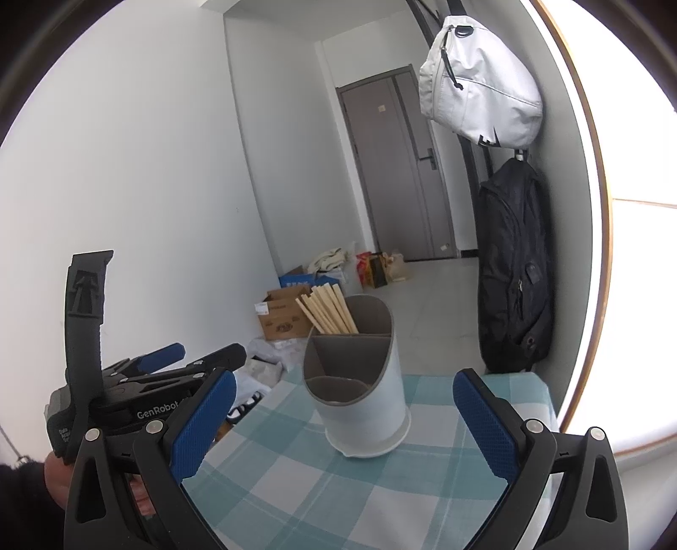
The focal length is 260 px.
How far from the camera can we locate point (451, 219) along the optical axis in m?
2.30

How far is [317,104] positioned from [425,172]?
4.052 feet

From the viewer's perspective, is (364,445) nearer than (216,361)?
No

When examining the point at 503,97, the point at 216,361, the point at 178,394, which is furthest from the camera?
the point at 503,97

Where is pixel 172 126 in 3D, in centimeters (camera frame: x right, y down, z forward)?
(-83.6, -80.7, 85.1)

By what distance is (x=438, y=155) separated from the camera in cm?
209.4

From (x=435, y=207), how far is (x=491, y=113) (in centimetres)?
217.6

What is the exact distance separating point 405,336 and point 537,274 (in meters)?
0.99

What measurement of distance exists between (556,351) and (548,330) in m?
0.05

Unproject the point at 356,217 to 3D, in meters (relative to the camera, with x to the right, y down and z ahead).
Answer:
(0.102, -0.778, 2.583)

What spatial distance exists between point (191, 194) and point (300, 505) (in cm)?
125.4

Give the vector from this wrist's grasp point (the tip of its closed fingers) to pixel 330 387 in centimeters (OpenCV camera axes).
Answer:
(-1.9, 6.8, 15.0)

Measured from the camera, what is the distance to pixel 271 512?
215 mm

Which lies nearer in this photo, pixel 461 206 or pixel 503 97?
pixel 503 97

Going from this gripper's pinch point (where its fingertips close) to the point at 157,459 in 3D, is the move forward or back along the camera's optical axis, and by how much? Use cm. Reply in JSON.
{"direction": "back", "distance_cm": 8.3}

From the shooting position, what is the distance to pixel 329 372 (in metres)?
0.33

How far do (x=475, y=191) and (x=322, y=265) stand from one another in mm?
1023

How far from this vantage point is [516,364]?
1.518ft

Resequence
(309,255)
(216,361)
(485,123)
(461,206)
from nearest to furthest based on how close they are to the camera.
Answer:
1. (216,361)
2. (485,123)
3. (309,255)
4. (461,206)

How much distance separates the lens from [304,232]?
1828mm

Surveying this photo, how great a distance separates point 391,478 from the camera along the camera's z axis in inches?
9.56

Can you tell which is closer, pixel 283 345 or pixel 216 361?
pixel 216 361

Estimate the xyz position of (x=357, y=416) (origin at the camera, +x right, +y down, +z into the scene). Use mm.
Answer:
(11, 127, 251)

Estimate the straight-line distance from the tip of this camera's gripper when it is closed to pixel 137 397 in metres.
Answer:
0.12

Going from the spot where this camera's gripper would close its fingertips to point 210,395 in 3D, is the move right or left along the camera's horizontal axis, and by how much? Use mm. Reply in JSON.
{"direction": "left", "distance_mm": 50}

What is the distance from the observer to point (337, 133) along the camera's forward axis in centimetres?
232.4

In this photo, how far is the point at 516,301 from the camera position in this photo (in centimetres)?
42.2
